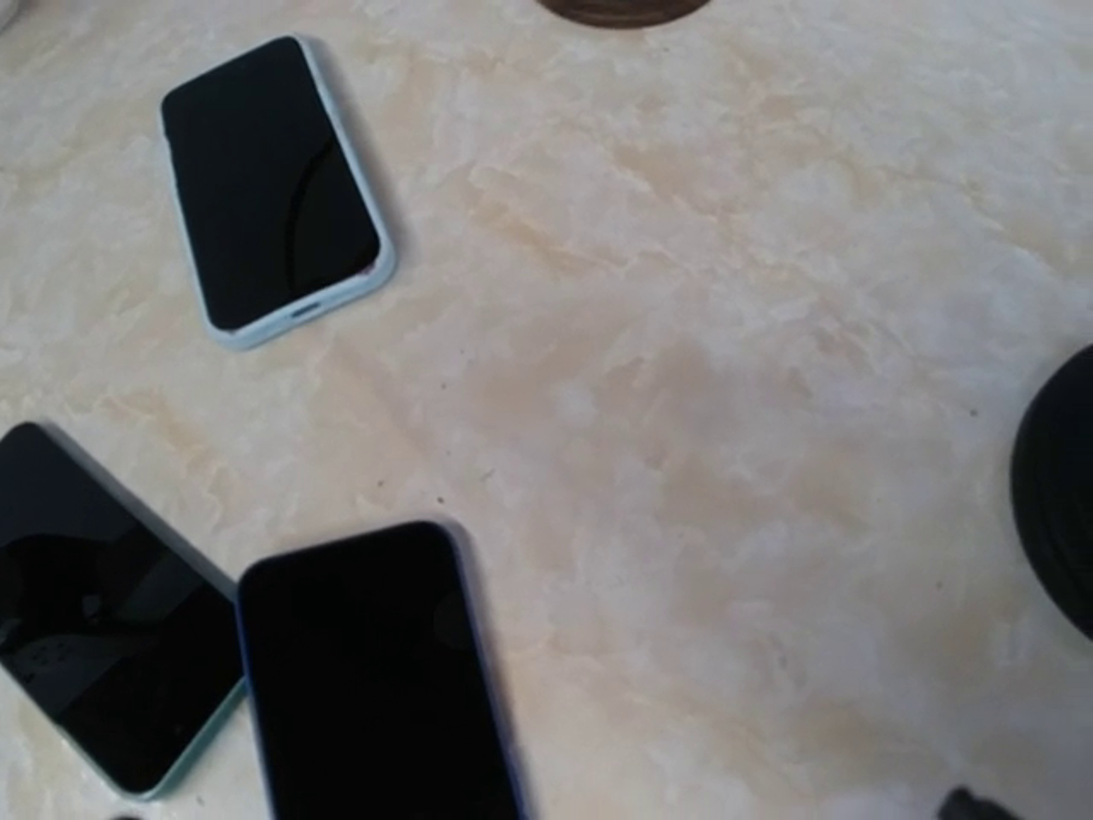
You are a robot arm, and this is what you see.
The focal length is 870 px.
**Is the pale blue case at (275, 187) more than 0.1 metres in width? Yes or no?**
no

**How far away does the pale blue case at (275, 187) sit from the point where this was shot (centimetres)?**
The camera is 33.0 centimetres from the pale blue case at (275, 187).

